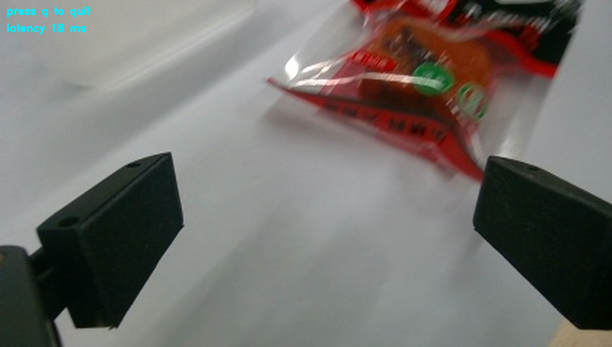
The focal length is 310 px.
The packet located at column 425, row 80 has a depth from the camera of 0.136 meters.
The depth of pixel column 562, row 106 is 0.161 meters.
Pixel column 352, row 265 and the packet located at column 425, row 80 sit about 0.084 meters from each other.
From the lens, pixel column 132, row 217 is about 0.070 meters away.
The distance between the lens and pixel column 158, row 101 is 0.167 meters.
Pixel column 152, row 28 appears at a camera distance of 0.164 meters.
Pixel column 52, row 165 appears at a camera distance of 0.148 meters.
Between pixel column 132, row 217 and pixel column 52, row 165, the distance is 0.114 meters.
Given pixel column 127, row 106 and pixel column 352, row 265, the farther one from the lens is pixel column 127, row 106.
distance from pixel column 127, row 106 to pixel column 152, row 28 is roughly 0.043 meters
